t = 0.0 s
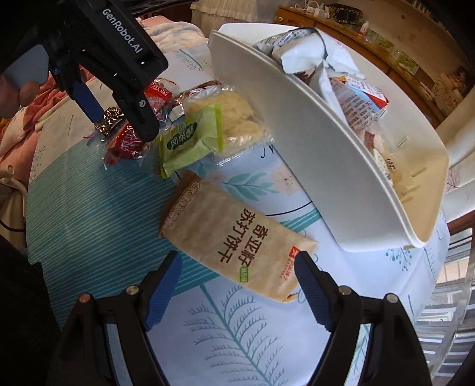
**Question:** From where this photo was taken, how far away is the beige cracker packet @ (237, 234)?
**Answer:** ~0.136 m

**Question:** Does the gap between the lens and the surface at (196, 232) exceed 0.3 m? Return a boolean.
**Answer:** false

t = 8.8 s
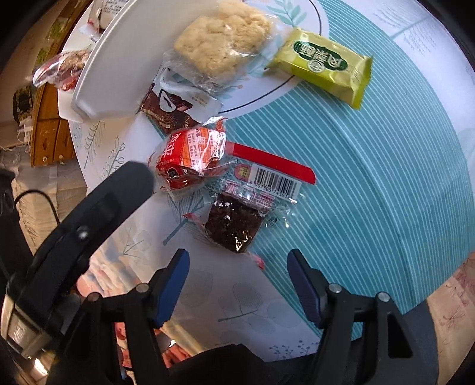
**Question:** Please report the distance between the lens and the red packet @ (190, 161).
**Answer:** ~0.111 m

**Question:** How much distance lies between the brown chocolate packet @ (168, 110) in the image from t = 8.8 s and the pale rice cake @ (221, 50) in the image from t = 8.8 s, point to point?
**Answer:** ~0.074 m

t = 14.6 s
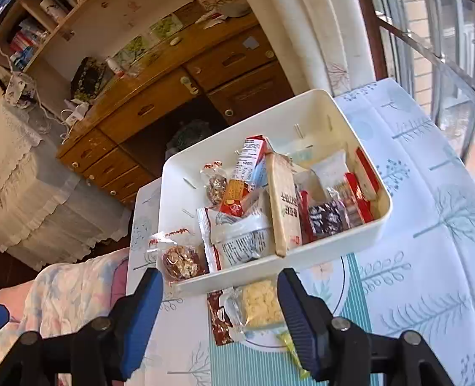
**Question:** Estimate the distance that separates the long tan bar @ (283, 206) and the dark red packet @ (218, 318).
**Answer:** ~0.188 m

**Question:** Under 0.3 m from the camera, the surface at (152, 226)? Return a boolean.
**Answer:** false

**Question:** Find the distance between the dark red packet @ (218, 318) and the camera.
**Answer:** ~0.335 m

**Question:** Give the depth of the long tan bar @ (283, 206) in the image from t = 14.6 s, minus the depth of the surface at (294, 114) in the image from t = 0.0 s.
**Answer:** 0.156 m

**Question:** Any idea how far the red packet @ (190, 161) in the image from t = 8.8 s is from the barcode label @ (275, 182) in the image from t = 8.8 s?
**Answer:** ~0.059 m

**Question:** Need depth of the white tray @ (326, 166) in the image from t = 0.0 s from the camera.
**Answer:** ~0.120 m

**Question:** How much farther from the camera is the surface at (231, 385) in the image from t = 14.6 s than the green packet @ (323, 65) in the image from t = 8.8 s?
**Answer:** 0.201 m

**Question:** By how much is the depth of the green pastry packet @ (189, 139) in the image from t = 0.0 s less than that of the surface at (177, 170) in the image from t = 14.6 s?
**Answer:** 0.337 m

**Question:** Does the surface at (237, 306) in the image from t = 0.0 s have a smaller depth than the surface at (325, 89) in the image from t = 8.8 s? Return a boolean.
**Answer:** false

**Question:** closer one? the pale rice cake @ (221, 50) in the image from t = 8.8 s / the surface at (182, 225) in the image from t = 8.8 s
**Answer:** the pale rice cake @ (221, 50) in the image from t = 8.8 s

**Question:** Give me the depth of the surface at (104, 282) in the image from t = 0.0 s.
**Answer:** ~0.122 m

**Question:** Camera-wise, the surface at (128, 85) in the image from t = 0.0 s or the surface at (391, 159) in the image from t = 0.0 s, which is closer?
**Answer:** the surface at (128, 85) in the image from t = 0.0 s

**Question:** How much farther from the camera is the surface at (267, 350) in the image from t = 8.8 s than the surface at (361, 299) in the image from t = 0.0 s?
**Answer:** 0.117 m

